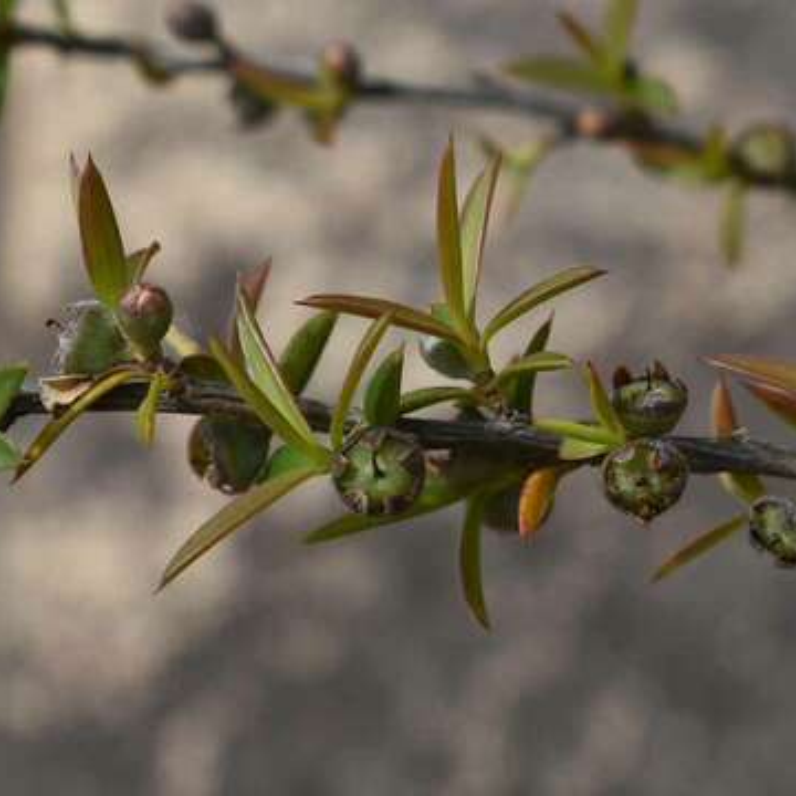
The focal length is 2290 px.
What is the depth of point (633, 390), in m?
0.161
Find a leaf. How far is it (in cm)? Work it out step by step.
Pixel: (233, 520)
Opposite edges: (155, 589), (317, 467)
Span in pixels = sqrt((317 - 155)**2 + (589 - 467)**2) = 203 px
True span ~ 1.4 cm
Depth = focal length * true span / span in pixels = 2290 * 1.4 / 203 = 15.8 cm
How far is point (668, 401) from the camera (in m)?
0.159
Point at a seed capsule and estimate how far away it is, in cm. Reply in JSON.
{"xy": [379, 472], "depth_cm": 15.5}
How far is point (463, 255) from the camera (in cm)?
16.5
